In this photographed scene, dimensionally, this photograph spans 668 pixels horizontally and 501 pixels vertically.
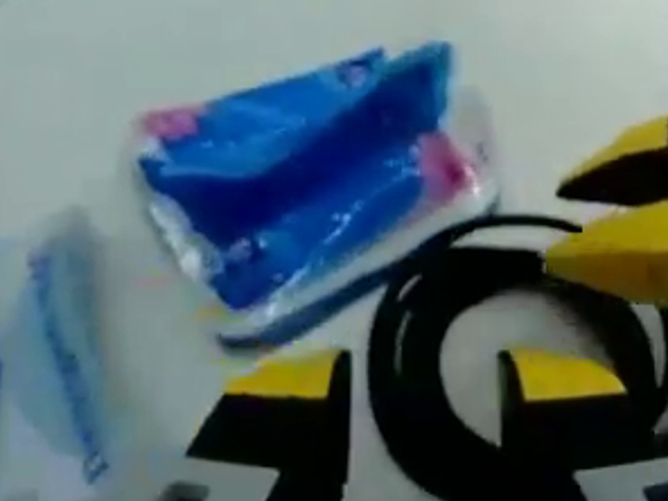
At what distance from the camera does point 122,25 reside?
0.249 metres

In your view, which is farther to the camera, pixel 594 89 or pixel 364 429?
pixel 594 89

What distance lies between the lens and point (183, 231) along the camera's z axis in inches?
6.05

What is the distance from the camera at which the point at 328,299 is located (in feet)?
0.561

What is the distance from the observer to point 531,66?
0.259 metres

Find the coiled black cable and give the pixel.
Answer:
(459, 364)

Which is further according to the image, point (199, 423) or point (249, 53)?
point (249, 53)

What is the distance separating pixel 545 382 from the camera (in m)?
0.103

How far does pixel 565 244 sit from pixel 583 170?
0.125 feet

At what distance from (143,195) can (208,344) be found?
70mm

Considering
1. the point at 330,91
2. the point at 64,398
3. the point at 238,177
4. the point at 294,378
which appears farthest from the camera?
the point at 330,91

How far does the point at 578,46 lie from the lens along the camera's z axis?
28.0 cm

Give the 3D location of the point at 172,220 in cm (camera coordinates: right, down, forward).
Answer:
(-5.4, -0.8, 15.3)

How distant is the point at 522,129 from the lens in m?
0.228

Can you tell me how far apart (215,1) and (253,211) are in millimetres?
178

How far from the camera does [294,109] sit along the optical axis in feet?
0.660

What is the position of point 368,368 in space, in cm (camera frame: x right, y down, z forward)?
(1.0, 4.0, 15.7)

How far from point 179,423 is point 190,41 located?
7.86 inches
